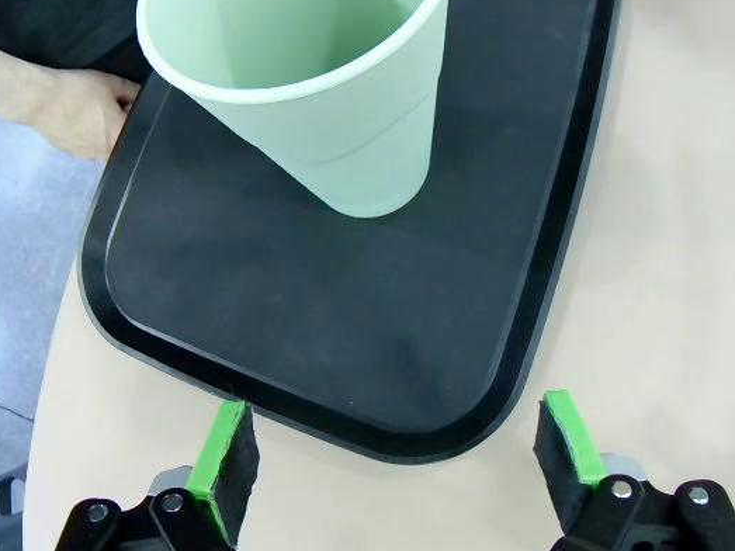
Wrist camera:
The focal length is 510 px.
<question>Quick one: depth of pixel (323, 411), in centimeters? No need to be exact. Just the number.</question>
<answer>25</answer>
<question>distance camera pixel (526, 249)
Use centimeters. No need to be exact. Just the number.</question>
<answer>25</answer>
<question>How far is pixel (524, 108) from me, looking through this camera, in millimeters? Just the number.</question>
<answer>258</answer>
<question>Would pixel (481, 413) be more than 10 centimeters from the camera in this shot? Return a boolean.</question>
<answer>true</answer>
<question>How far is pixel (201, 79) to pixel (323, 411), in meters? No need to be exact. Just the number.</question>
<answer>0.17</answer>
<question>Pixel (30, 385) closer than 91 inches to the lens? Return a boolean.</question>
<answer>true</answer>
